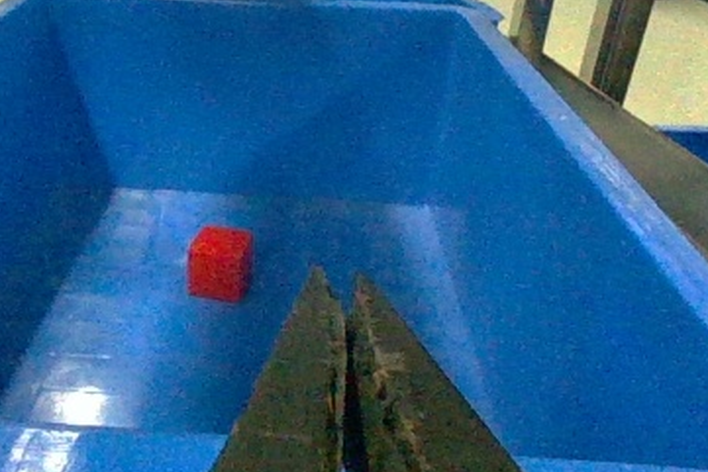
To be level with the red block at (220,253), the gripper must still advance thirty-two centimetres.
The lateral move that lines the hand up with the red block at (220,253) is four centimetres left.
